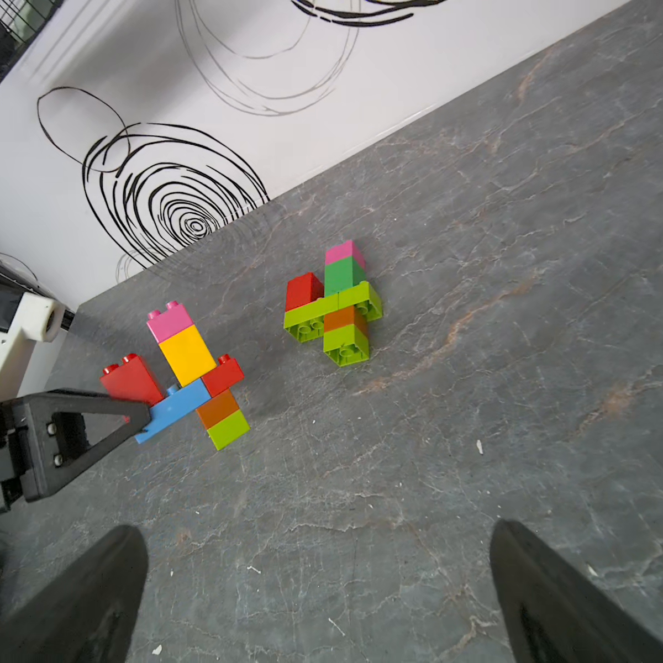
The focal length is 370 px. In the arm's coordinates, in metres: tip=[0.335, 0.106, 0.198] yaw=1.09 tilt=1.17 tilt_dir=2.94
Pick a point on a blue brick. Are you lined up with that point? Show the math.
Blue brick: at (186, 399)
Going straight down, the gripper lands at: (490, 586)
Offset right in the picture ≈ -0.180 m
Offset up in the picture ≈ 0.117 m
Picture right, in the arm's axes = (cos(yaw), sin(yaw)) = (cos(1.09), sin(1.09)) = (0.462, 0.887)
Picture up, in the arm's axes = (-sin(yaw), cos(yaw)) = (-0.887, 0.462)
Move = offset right × picture right + offset up × picture up = -0.180 × (0.462, 0.887) + 0.117 × (-0.887, 0.462) = (-0.187, -0.106) m
New position = tip + move = (0.335, 0.106) + (-0.187, -0.106) = (0.148, 0.000) m
Length of the move = √((-0.187)² + (-0.106)²) = 0.215 m
Lined up (within 0.02 m)? 0.215 ≥ 0.02, so no
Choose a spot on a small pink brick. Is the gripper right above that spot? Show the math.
Small pink brick: at (168, 323)
Going straight down, the gripper lands at: (490, 586)
Offset right in the picture ≈ -0.181 m
Offset up in the picture ≈ 0.167 m
Picture right, in the arm's axes = (cos(yaw), sin(yaw)) = (cos(1.09), sin(1.09)) = (0.462, 0.887)
Picture up, in the arm's axes = (-sin(yaw), cos(yaw)) = (-0.887, 0.462)
Move = offset right × picture right + offset up × picture up = -0.181 × (0.462, 0.887) + 0.167 × (-0.887, 0.462) = (-0.232, -0.083) m
New position = tip + move = (0.335, 0.106) + (-0.232, -0.083) = (0.103, 0.023) m
Length of the move = √((-0.232)² + (-0.083)²) = 0.246 m
Lined up (within 0.02 m)? 0.246 ≥ 0.02, so no
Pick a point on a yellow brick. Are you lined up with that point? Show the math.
Yellow brick: at (186, 351)
Going straight down, the gripper lands at: (490, 586)
Offset right in the picture ≈ -0.173 m
Offset up in the picture ≈ 0.149 m
Picture right, in the arm's axes = (cos(yaw), sin(yaw)) = (cos(1.09), sin(1.09)) = (0.462, 0.887)
Picture up, in the arm's axes = (-sin(yaw), cos(yaw)) = (-0.887, 0.462)
Move = offset right × picture right + offset up × picture up = -0.173 × (0.462, 0.887) + 0.149 × (-0.887, 0.462) = (-0.212, -0.085) m
New position = tip + move = (0.335, 0.106) + (-0.212, -0.085) = (0.123, 0.021) m
Length of the move = √((-0.212)² + (-0.085)²) = 0.228 m
Lined up (within 0.02 m)? 0.228 ≥ 0.02, so no
